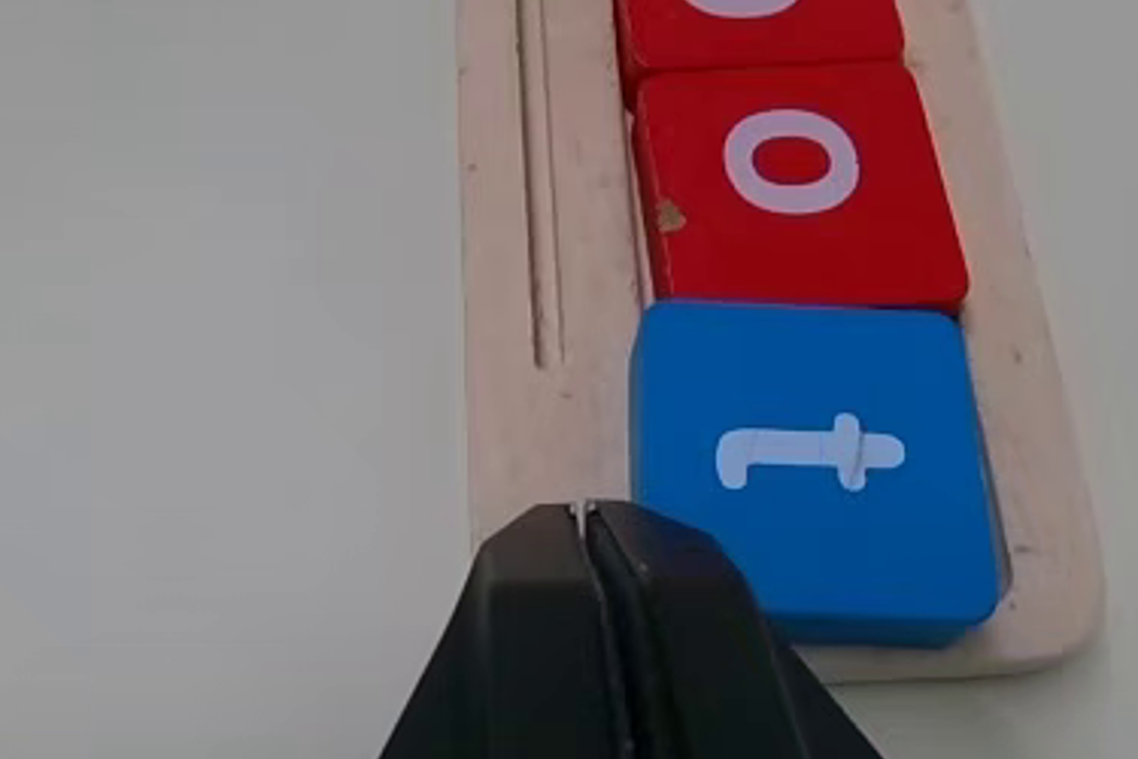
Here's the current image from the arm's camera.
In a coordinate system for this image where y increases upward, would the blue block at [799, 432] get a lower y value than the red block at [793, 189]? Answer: yes
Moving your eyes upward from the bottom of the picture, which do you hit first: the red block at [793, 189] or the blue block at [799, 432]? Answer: the blue block
